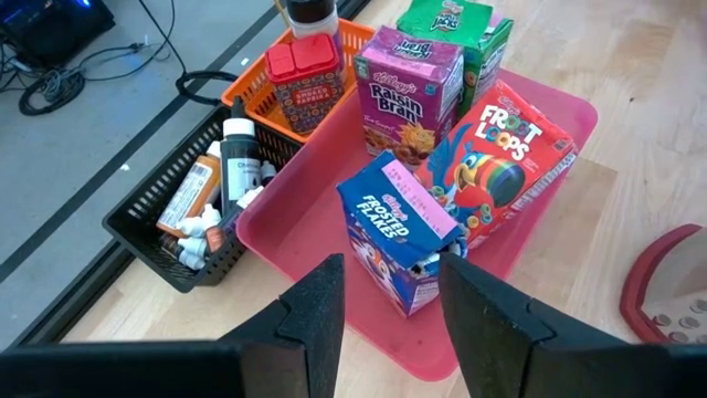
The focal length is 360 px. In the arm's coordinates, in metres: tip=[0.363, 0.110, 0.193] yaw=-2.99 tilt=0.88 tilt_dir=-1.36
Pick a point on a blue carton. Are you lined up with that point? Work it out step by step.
Blue carton: pixel (394, 226)
Spot straight below the gripper: (389, 350)
Error right in the image ≈ 0.005 m
Error up in the image ≈ 0.051 m
Image right, in the arm's axes = (cos(yaw), sin(yaw)) = (cos(-2.99), sin(-2.99)) = (-0.989, -0.151)
Image up, in the arm's axes = (-sin(yaw), cos(yaw)) = (0.151, -0.989)
Move = error right × image right + error up × image up = 0.005 × (-0.989, -0.151) + 0.051 × (0.151, -0.989) = (0.003, -0.051) m
Target = tip + move = (0.363, 0.110) + (0.003, -0.051) = (0.366, 0.059) m
Length of the move = √(0.003² + (-0.051)²) = 0.051 m
Lined up (within 0.02 m)? 0.051 ≥ 0.02, so no
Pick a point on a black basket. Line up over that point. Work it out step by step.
Black basket: pixel (144, 239)
Spot straight below the gripper: (389, 350)
Error right in the image ≈ -0.213 m
Error up in the image ≈ 0.091 m
Image right, in the arm's axes = (cos(yaw), sin(yaw)) = (cos(-2.99), sin(-2.99)) = (-0.989, -0.151)
Image up, in the arm's axes = (-sin(yaw), cos(yaw)) = (0.151, -0.989)
Move = error right × image right + error up × image up = -0.213 × (-0.989, -0.151) + 0.091 × (0.151, -0.989) = (0.224, -0.058) m
Target = tip + move = (0.363, 0.110) + (0.224, -0.058) = (0.587, 0.052) m
Length of the move = √(0.224² + (-0.058)²) = 0.231 m
Lined up before the move (within 0.02 m)? 0.231 ≥ 0.02, so no
